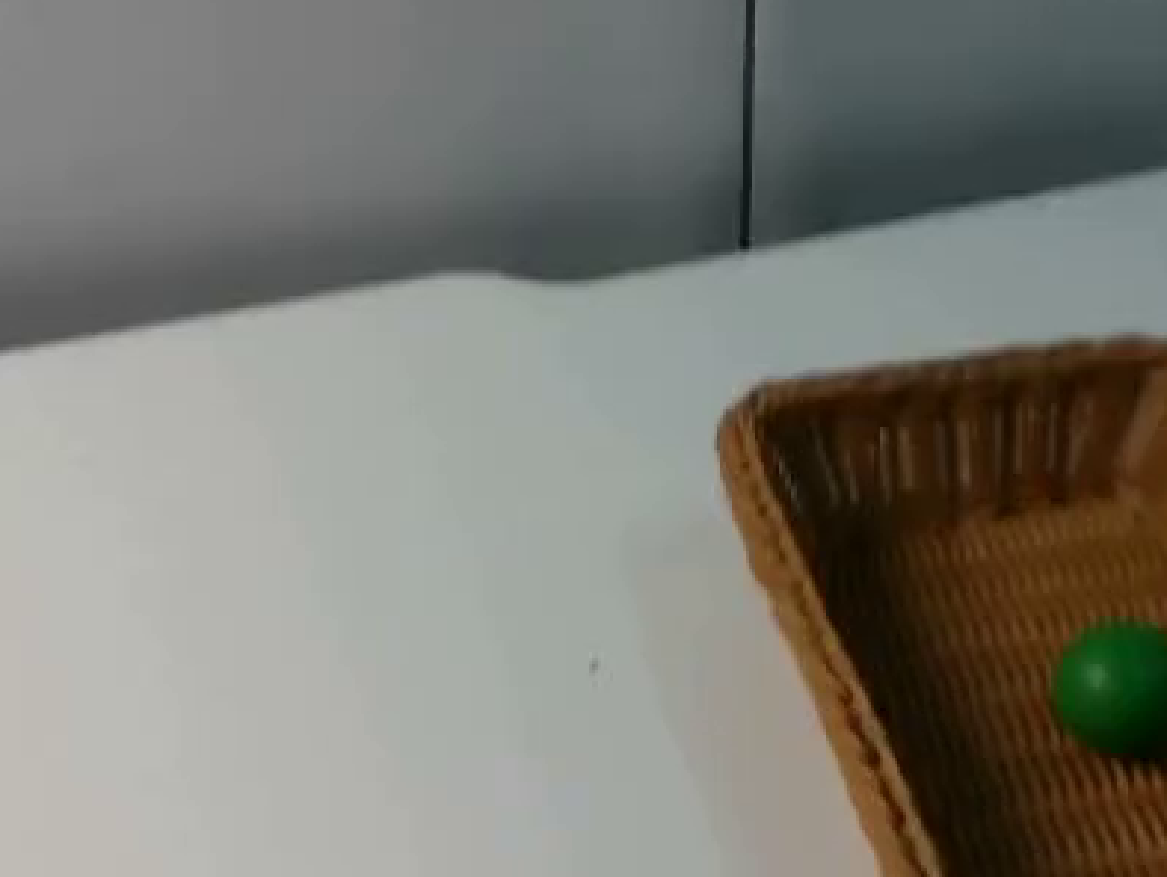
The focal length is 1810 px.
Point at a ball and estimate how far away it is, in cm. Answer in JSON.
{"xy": [1121, 685], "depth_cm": 55.9}
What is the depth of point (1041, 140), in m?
0.920
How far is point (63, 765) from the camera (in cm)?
59.2
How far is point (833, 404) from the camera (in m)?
0.632
